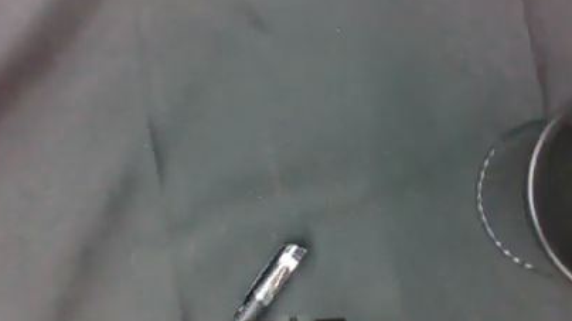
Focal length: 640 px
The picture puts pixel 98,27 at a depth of 36.1 cm.
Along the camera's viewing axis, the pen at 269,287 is 34.2 cm out.
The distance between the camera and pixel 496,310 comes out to 33.7 cm.
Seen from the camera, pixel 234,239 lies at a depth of 34.8 cm.
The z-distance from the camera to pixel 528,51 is 34.8 cm.
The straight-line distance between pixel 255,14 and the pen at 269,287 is 15.1 cm.
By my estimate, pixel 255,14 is 35.8 cm from the camera.
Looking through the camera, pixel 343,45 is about 35.4 cm away.
